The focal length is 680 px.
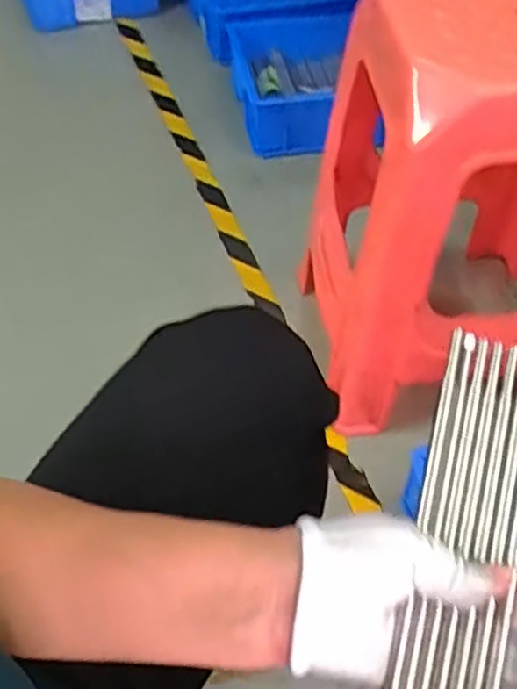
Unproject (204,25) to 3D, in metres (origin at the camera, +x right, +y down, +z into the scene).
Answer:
(-0.112, -0.632, 1.588)

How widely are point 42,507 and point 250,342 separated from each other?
171mm

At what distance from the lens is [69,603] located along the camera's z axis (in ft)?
1.017

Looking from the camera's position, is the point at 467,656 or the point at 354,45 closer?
the point at 467,656

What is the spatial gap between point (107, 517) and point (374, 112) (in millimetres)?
774

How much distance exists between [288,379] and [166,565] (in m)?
0.181

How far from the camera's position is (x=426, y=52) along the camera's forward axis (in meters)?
0.725

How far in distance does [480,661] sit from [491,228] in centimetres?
93.2

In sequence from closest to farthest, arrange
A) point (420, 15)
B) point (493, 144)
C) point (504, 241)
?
1. point (493, 144)
2. point (420, 15)
3. point (504, 241)

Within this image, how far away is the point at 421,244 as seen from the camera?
76.9 cm

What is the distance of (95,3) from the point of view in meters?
1.744

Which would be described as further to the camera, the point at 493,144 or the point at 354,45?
the point at 354,45

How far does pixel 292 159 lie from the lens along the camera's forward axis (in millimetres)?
1362

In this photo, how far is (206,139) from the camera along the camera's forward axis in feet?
4.805

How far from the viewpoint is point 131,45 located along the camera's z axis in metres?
1.640

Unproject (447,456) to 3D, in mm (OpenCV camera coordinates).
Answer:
(97, 59, 345)

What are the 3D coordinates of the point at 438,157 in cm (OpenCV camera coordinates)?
(17.1, -16.8, 70.4)

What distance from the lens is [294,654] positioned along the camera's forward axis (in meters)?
0.284

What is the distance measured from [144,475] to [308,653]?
0.704 ft

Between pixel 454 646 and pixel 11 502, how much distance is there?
0.231 meters

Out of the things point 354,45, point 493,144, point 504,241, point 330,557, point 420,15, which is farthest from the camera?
point 504,241

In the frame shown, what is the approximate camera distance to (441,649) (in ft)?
1.007

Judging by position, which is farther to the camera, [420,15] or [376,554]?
[420,15]
